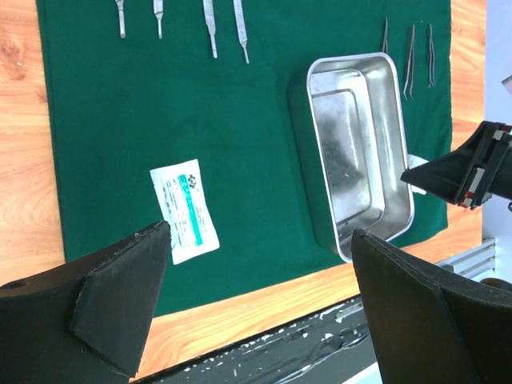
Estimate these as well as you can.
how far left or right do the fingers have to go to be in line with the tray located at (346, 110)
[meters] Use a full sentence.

The arm's lateral step to align the jaws with the tray located at (346, 110) is 0.109 meters to the right.

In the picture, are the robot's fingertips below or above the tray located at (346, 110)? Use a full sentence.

The robot's fingertips appear below the tray located at (346, 110) in the picture.

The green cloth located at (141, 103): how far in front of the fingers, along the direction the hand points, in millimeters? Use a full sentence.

Depth-wise, along the approach, the green cloth located at (141, 103) lies in front of the fingers by 156 millimeters.

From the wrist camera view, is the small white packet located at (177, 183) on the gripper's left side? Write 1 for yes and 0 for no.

1

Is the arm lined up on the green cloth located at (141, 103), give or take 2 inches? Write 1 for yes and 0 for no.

0

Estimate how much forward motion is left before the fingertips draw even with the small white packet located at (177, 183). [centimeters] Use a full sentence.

Measured along the approach axis, the fingertips are short of the small white packet located at (177, 183) by 11.6 centimeters.

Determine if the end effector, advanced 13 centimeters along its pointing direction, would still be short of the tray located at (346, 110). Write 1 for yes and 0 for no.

1

